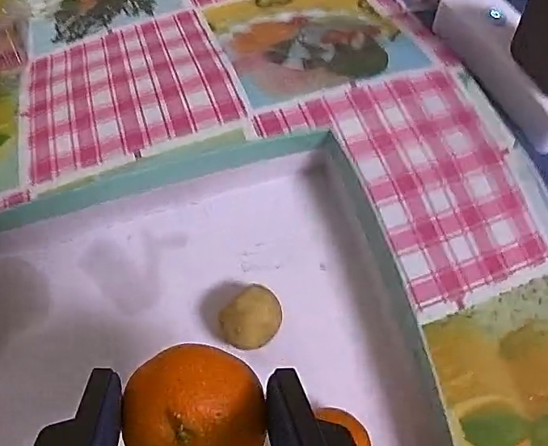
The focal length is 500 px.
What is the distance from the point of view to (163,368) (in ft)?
0.367

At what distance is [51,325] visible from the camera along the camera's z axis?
205mm

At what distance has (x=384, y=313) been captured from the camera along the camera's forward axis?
7.93 inches

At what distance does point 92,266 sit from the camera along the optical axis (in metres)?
0.219

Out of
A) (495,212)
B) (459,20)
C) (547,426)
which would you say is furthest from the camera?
(459,20)

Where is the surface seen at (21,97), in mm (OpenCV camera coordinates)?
(-158, -83, 281)

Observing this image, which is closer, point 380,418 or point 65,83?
point 380,418

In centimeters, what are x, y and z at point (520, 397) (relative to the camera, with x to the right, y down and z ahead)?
(11.3, 7.4, 19.3)

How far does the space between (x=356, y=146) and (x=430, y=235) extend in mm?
58

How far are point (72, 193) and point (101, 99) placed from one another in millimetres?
84

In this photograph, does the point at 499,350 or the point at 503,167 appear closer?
the point at 499,350

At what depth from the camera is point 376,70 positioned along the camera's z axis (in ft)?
0.887

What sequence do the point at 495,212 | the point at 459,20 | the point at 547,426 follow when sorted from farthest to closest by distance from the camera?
1. the point at 459,20
2. the point at 495,212
3. the point at 547,426

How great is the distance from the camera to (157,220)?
0.753 feet

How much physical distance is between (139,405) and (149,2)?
0.997ft

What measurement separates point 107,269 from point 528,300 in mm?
200

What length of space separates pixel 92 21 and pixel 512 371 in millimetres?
338

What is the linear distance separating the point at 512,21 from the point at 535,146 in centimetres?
8.2

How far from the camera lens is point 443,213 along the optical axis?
23.3 centimetres

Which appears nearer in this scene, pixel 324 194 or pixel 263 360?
pixel 263 360

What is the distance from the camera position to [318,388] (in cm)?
19.4

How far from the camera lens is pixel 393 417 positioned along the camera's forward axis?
18.8 cm

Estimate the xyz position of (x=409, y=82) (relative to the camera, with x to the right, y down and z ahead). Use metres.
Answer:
(0.078, -0.078, 0.266)
